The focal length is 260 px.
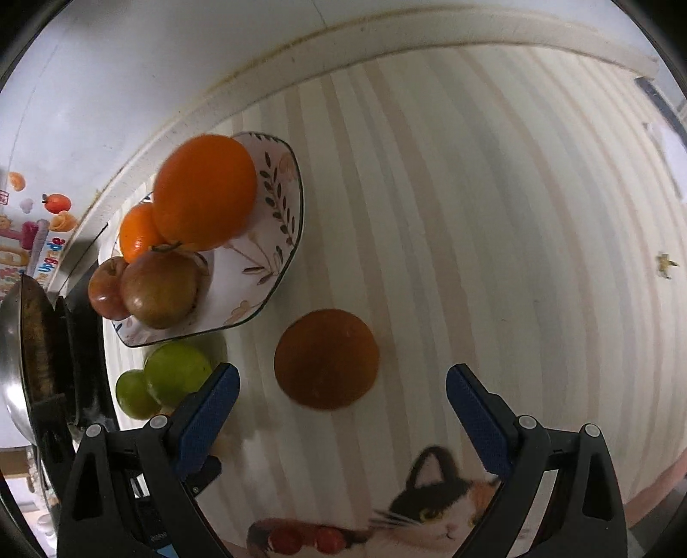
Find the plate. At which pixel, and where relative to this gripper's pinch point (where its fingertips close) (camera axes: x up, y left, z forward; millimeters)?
[266, 240], offset (72, 54, 50)

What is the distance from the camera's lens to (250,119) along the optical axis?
214mm

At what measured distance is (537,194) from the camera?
133 mm

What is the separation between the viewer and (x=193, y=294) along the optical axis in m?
0.181

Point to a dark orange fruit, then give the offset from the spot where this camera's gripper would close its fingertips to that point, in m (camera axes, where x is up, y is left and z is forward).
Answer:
(326, 359), offset (0.006, 0.008, -0.011)

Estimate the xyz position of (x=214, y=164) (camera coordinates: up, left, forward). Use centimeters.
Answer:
(7.5, 7.5, 12.9)

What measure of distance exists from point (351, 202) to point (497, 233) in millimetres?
98

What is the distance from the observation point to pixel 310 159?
0.611 ft

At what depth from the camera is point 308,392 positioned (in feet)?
0.386

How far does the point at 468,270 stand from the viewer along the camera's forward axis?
0.146 m

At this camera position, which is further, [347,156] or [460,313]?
[347,156]

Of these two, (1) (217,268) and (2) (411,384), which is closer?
(2) (411,384)

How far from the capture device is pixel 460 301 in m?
0.146

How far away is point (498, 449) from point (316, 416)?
12.9cm

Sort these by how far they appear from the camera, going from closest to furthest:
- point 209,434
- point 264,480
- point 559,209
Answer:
point 209,434 → point 559,209 → point 264,480

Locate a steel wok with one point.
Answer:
(17, 344)

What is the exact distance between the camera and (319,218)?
178 millimetres

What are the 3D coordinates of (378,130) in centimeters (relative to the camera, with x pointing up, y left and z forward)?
(12.1, -2.8, 17.2)

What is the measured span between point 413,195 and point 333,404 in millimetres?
133

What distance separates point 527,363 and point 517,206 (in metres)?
0.099
